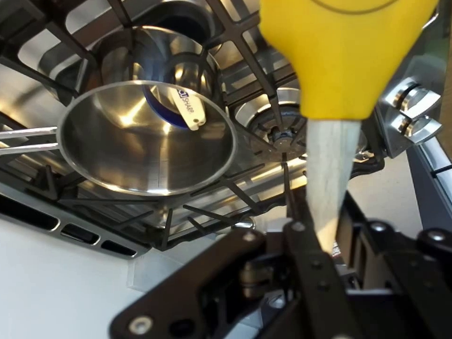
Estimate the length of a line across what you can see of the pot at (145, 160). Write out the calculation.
Real span ~ 15.4 cm
Edge pixels: (85, 177), (113, 33)
Apparent span = sqrt((113 - 85)**2 + (177 - 33)**2) = 147 px
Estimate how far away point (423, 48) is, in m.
0.482
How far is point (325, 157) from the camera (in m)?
0.140
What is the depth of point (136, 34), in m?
0.350
